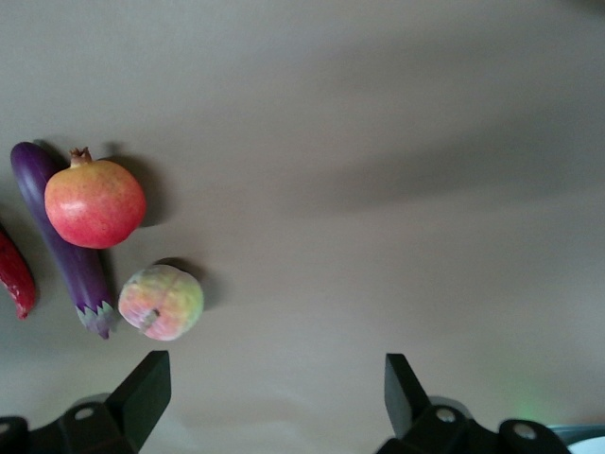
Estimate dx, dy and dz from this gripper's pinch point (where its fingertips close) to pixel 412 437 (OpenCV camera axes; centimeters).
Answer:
(3.9, -0.5, -6.9)

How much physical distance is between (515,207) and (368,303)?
177 mm

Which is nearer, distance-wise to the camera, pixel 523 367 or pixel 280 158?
pixel 280 158

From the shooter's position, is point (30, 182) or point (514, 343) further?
point (514, 343)

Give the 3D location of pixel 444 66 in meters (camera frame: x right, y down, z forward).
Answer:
(0.108, -0.125, 0.280)

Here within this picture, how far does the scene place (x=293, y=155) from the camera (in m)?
0.326

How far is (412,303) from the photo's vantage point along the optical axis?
404mm

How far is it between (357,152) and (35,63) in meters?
0.280

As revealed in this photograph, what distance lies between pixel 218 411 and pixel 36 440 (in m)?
0.491

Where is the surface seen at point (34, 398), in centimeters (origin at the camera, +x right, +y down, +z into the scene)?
(-41.7, 26.2, 55.9)

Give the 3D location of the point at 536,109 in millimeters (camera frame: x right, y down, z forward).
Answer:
(186, -96, 291)

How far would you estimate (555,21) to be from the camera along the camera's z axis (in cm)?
25.9

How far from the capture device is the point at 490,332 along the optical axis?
418 millimetres

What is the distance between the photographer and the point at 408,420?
0.115m

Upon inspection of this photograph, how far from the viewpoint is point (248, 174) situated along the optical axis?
33.9cm

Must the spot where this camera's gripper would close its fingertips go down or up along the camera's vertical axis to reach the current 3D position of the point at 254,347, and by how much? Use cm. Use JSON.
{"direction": "down", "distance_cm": 9.1}

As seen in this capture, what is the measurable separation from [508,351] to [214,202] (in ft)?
1.243

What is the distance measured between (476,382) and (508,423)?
423mm

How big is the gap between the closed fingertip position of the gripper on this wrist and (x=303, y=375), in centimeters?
34.6

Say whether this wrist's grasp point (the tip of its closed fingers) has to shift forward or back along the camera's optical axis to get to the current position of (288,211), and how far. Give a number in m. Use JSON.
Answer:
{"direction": "forward", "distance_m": 0.193}

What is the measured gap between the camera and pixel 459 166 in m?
0.320

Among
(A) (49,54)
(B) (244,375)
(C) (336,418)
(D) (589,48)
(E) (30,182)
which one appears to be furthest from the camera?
(C) (336,418)

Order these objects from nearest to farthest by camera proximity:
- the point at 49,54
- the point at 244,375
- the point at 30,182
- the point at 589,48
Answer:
1. the point at 589,48
2. the point at 49,54
3. the point at 30,182
4. the point at 244,375

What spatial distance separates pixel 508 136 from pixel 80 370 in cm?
60.0

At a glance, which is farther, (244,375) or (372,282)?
(244,375)

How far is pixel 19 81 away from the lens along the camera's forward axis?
311 mm

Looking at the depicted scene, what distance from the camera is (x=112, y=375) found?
51.4cm
